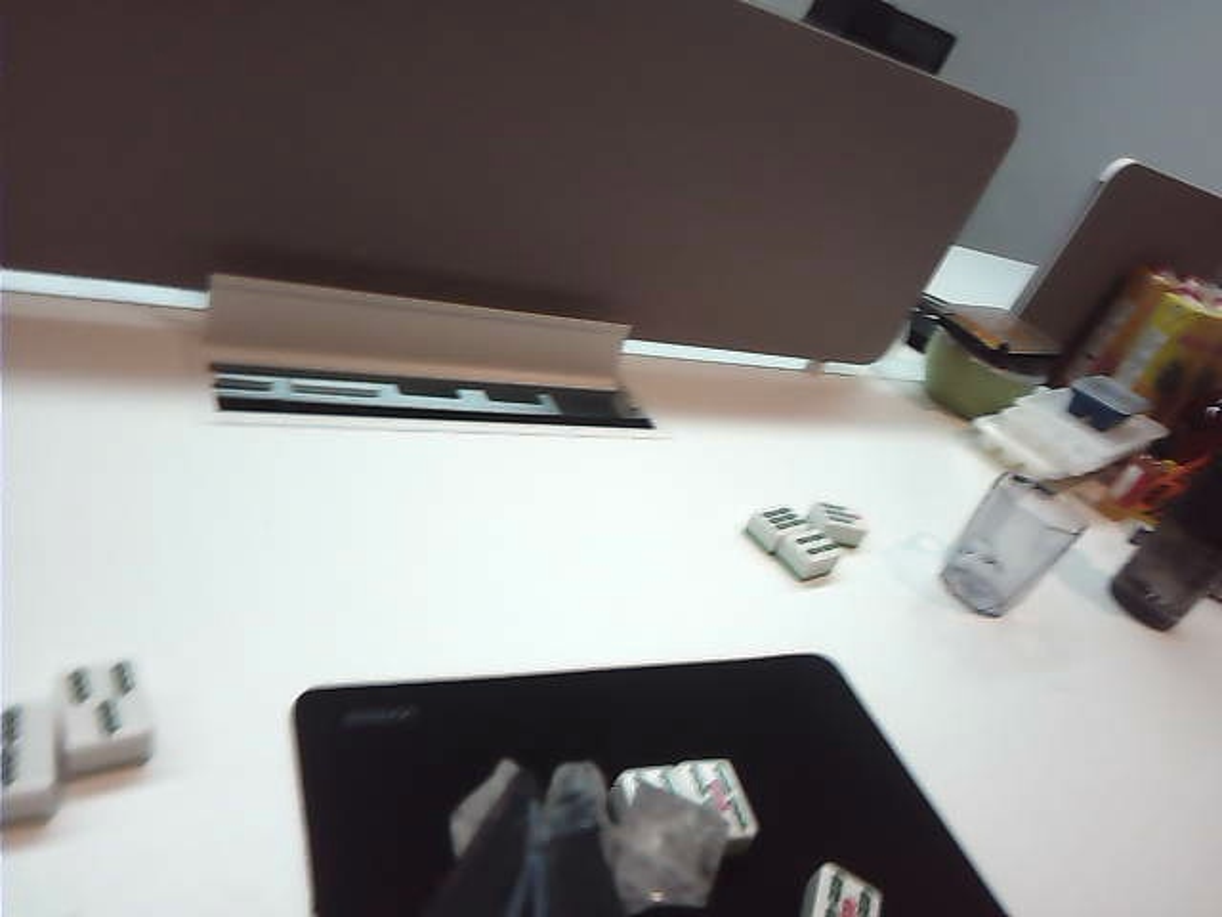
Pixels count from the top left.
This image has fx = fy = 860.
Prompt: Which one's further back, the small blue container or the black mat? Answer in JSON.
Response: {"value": "small blue container"}

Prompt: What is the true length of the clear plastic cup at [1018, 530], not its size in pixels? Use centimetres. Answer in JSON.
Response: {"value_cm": 11.9}

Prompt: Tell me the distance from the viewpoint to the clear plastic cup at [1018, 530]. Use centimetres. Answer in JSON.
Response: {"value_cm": 70.3}

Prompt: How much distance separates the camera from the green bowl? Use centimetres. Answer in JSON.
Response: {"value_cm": 109.8}

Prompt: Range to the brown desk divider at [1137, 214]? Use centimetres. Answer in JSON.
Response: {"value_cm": 113.5}

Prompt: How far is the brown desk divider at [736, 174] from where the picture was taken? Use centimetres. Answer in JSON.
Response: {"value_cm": 82.8}

